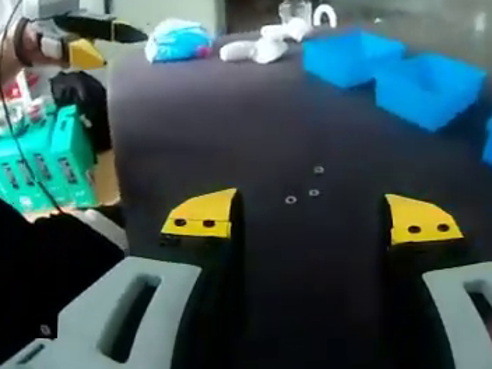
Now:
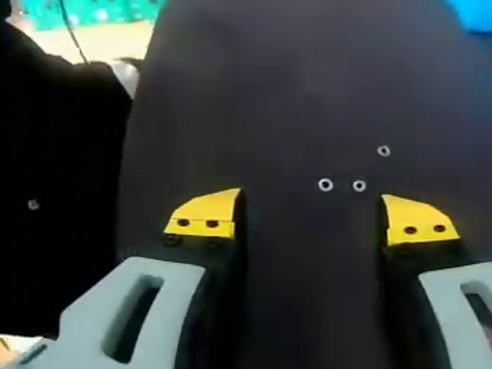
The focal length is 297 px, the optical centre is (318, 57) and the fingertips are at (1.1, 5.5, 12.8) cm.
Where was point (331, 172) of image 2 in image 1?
[293, 189]
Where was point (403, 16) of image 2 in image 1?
[293, 97]
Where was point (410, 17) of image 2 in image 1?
[298, 96]
